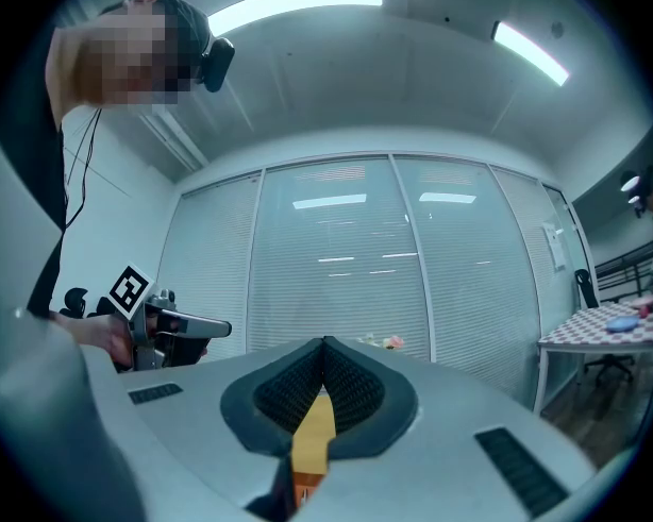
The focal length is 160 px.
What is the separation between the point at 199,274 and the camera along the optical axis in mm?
1035

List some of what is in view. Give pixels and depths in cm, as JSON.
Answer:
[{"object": "blinds", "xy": [333, 265], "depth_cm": 95.4}]

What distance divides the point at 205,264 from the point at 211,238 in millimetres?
212

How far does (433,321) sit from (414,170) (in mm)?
1115

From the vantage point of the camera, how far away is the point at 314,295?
91.8 centimetres

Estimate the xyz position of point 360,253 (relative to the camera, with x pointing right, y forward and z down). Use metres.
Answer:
(0.202, 0.955, -0.045)

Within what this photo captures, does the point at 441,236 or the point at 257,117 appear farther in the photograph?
the point at 257,117

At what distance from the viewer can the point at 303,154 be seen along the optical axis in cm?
124.6

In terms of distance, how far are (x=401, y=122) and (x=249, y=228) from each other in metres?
1.85

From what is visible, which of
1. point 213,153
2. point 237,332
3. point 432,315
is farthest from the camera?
point 213,153

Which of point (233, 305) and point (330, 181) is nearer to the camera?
point (233, 305)

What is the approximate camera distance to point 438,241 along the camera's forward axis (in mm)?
907

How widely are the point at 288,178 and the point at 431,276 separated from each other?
1.25 metres

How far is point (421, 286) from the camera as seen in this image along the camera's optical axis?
2.787 feet

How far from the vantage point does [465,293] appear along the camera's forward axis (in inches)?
31.18

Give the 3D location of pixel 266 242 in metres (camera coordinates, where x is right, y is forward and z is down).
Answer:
(-0.410, 1.051, -0.123)

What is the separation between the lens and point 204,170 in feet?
4.53

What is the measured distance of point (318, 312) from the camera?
2.907 feet
